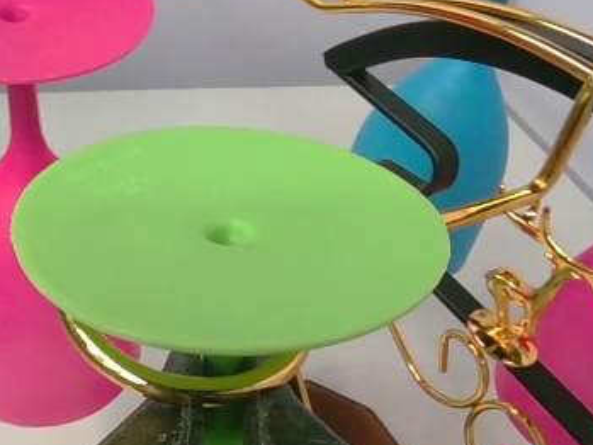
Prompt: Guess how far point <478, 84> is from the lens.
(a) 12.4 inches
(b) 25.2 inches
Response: a

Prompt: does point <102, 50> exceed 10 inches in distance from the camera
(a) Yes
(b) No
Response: b

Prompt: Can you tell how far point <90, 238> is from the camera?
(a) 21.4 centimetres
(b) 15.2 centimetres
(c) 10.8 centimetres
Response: c

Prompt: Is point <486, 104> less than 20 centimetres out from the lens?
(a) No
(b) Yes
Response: a

